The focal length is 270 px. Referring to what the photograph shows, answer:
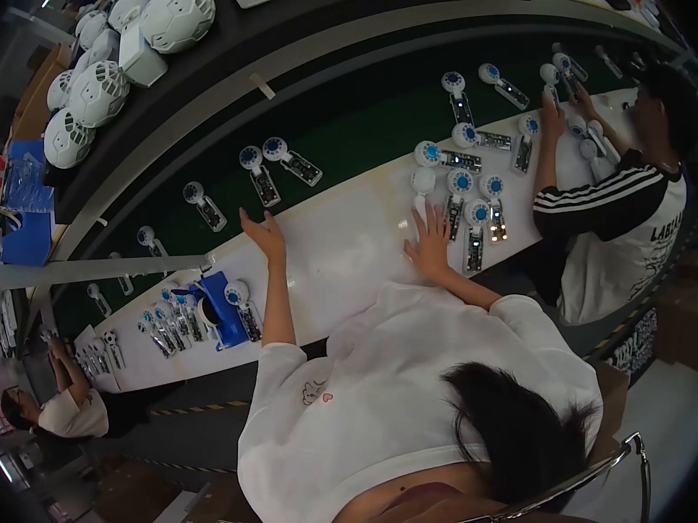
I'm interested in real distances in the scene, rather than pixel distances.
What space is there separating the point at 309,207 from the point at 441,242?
0.33 metres

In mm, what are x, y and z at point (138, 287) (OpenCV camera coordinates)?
(-737, 97, 726)

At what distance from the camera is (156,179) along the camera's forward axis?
68.0 centimetres

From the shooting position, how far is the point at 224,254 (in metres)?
0.67

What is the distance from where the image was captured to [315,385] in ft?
1.06

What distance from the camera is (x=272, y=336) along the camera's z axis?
465mm

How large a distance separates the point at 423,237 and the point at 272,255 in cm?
31.9

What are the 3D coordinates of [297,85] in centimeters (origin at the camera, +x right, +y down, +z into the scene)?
(-13.7, -48.1, 61.1)

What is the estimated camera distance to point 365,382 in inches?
10.15

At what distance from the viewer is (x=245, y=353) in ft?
2.28

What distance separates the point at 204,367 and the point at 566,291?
1112 millimetres

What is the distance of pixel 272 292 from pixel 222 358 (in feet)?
1.17

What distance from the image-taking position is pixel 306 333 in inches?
26.52

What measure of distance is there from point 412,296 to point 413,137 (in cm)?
38.4

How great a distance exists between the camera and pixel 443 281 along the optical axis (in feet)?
1.75

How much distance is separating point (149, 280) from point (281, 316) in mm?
584

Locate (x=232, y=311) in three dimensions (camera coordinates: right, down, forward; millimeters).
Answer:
(-297, 128, 632)

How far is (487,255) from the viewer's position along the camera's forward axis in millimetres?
578
